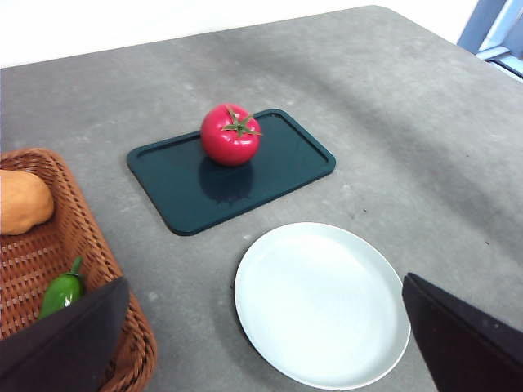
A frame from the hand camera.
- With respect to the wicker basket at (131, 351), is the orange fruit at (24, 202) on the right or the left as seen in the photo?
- Left
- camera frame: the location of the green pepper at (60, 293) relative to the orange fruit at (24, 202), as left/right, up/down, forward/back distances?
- 5.8 centimeters right, 7.8 centimeters down, 4.2 centimeters back
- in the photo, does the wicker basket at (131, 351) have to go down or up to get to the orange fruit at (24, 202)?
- Up
